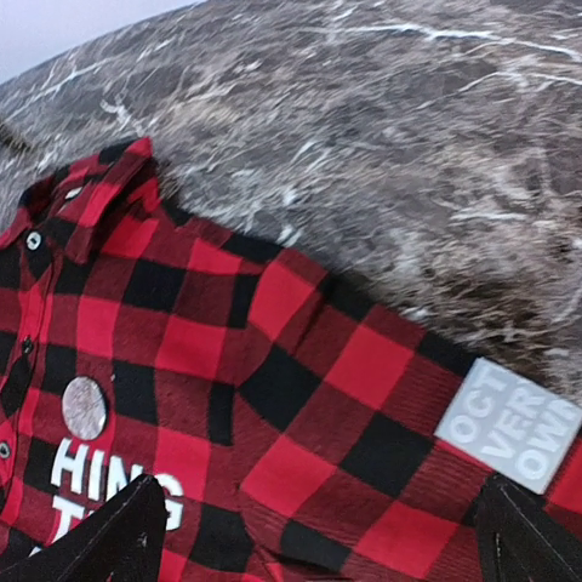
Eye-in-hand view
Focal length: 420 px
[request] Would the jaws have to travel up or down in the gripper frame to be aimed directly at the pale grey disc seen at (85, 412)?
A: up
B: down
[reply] B
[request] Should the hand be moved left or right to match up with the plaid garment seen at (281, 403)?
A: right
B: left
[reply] B
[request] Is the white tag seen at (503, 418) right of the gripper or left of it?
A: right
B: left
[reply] A
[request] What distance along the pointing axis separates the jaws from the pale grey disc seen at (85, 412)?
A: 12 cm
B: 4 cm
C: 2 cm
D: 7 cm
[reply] A
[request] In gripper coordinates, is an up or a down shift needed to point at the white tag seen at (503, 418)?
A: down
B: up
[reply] A
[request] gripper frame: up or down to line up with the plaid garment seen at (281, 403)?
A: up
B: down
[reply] B
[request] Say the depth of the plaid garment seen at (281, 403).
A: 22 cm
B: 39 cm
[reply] A
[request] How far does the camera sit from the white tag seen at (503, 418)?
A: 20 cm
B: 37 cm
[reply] A
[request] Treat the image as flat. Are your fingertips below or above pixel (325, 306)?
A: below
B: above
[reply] A
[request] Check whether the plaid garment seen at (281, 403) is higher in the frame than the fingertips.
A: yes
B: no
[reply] A
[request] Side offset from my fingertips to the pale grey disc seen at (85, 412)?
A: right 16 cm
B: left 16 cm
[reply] B
